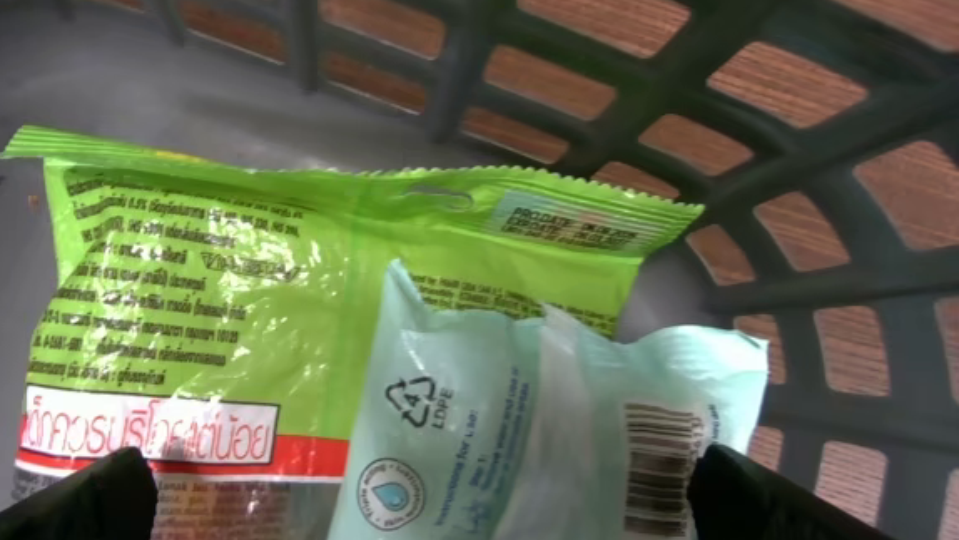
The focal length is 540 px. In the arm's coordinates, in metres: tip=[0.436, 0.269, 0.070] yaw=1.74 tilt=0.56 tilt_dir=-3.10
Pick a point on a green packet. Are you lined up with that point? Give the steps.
Green packet: pixel (202, 340)
Spot straight below the gripper: (420, 476)
Gap right in the picture ≈ -0.041 m
Gap up in the picture ≈ 0.024 m
Picture right, in the arm's axes = (cos(yaw), sin(yaw)) = (cos(1.74), sin(1.74)) = (-0.168, 0.986)
Picture up, in the arm's axes = (-sin(yaw), cos(yaw)) = (-0.986, -0.168)
Move = gap right × picture right + gap up × picture up = -0.041 × (-0.168, 0.986) + 0.024 × (-0.986, -0.168) = (-0.017, -0.044) m
Target = tip + move = (0.436, 0.269) + (-0.017, -0.044) = (0.419, 0.225) m
Length of the move = √((-0.017)² + (-0.044)²) = 0.047 m
Lined up (within 0.02 m)? 0.047 ≥ 0.02, so no
